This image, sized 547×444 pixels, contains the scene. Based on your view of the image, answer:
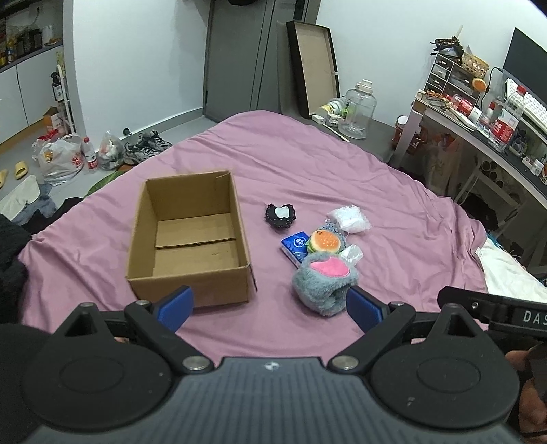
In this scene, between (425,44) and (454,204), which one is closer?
(454,204)

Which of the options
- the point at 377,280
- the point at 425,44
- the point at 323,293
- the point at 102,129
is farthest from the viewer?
the point at 102,129

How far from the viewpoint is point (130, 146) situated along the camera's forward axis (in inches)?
46.66

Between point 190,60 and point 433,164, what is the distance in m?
1.537

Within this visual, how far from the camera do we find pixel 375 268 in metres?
0.420

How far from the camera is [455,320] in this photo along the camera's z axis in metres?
0.074

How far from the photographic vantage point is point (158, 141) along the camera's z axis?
49.68 inches

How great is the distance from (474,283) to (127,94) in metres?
1.715

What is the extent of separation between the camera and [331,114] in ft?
2.954

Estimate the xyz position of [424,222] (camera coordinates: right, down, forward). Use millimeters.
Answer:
(364, -15, 522)

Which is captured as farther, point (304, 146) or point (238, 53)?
point (238, 53)

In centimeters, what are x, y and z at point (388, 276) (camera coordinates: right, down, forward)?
(21.2, 8.6, 41.5)

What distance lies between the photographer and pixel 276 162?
1.983 feet

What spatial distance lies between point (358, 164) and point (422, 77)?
66.4 centimetres

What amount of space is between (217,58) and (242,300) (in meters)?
1.648

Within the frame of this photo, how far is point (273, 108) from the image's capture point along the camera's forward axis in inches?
54.71

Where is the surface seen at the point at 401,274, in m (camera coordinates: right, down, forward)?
(0.241, 0.085, 0.420)

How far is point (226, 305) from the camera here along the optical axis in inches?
13.48

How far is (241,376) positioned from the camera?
54 millimetres

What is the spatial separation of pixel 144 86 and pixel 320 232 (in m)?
1.438

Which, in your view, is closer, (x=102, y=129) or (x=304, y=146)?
(x=304, y=146)

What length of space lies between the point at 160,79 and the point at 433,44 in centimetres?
148.3

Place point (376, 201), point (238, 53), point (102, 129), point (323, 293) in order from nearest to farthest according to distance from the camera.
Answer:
point (323, 293) → point (376, 201) → point (102, 129) → point (238, 53)
